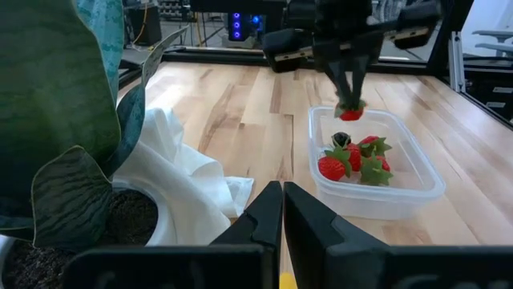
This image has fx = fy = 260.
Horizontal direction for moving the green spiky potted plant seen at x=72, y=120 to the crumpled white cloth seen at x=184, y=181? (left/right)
right
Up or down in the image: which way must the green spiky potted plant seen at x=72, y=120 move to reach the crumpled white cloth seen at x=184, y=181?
down
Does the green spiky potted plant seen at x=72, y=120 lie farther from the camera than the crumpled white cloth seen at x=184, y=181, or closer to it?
closer
